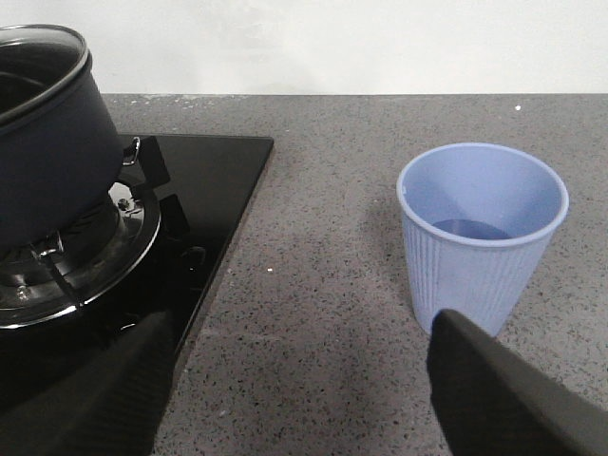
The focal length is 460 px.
real distance the spot at <123, 348> to the spot at <410, 352>	0.230 m
the spot at <410, 352> depth value	0.291 m
estimated depth of the spot at <58, 189>	0.293 m
depth reading for the spot at <312, 137>	0.477 m
distance camera to the spot at <579, 278>	0.319 m
the spot at <123, 348> distance to camera	0.092 m
